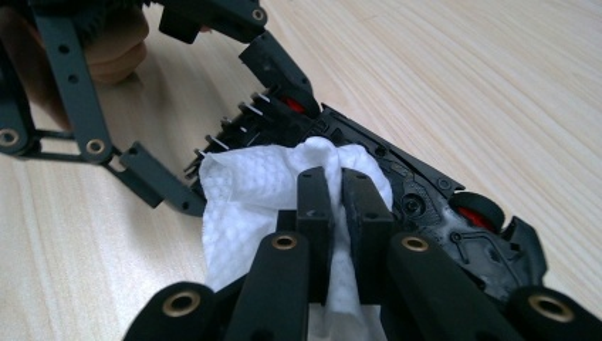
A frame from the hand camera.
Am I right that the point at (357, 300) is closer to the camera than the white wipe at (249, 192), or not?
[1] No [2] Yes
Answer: 2
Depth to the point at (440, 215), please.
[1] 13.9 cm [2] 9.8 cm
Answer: 2
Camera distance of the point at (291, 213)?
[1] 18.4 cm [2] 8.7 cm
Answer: 2
